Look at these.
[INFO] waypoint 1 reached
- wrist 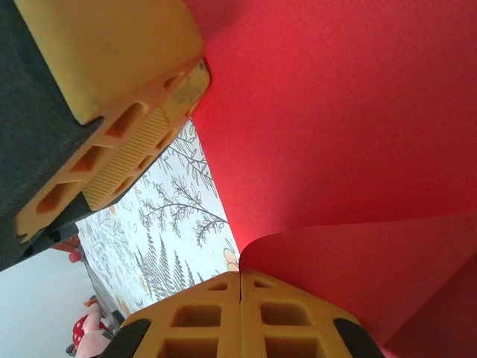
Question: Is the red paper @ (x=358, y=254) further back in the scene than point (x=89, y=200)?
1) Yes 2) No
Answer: 2) No

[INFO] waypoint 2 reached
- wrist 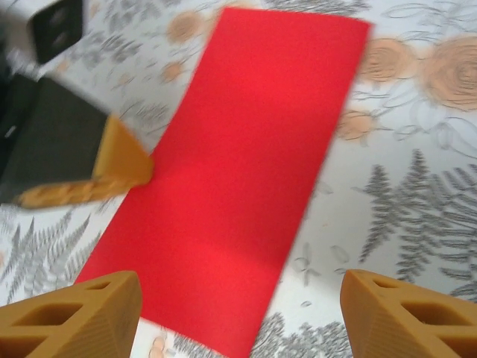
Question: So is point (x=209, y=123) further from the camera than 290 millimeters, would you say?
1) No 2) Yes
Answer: 1) No

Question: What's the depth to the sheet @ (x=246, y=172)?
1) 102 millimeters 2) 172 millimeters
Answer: 2) 172 millimeters

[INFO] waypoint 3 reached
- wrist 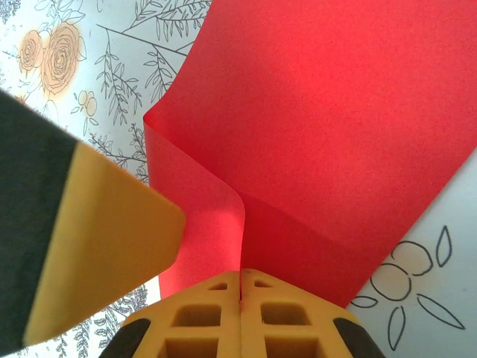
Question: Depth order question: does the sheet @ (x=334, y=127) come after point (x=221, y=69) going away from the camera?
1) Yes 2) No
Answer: 2) No

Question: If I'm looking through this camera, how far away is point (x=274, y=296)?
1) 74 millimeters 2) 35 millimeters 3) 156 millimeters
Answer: 1) 74 millimeters

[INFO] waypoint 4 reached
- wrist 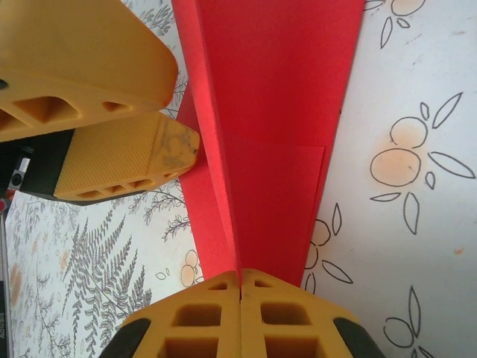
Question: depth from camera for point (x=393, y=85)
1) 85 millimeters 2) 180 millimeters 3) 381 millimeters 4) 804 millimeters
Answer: 1) 85 millimeters

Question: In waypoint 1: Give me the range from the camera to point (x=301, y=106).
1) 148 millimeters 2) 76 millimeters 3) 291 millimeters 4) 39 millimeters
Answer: 2) 76 millimeters

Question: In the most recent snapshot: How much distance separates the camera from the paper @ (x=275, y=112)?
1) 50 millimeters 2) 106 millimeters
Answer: 2) 106 millimeters

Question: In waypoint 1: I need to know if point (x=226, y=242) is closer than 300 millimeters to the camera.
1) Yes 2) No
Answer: 1) Yes

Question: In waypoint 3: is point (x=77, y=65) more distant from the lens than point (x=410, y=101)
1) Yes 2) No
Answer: 1) Yes

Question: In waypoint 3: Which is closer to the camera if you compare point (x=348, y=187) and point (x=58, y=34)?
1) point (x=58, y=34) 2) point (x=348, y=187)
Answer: 2) point (x=348, y=187)

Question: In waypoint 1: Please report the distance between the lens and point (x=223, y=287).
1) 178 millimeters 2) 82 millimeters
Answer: 2) 82 millimeters

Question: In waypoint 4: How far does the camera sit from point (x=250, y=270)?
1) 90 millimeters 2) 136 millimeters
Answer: 1) 90 millimeters

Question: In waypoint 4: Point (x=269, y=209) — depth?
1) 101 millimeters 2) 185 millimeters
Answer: 1) 101 millimeters

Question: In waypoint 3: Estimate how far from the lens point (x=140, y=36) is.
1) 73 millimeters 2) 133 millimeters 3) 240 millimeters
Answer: 2) 133 millimeters

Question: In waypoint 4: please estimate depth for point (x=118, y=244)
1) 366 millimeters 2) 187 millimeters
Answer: 2) 187 millimeters

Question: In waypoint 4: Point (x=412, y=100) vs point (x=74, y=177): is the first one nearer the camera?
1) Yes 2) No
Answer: 1) Yes

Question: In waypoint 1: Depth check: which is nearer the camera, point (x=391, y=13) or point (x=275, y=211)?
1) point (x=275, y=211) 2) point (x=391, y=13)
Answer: 2) point (x=391, y=13)

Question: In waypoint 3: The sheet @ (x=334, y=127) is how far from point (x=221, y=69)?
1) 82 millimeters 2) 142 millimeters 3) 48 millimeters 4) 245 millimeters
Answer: 3) 48 millimeters

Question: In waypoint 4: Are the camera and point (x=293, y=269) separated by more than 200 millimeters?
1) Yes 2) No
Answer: 2) No

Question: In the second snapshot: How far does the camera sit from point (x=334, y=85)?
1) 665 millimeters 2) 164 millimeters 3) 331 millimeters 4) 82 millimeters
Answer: 2) 164 millimeters

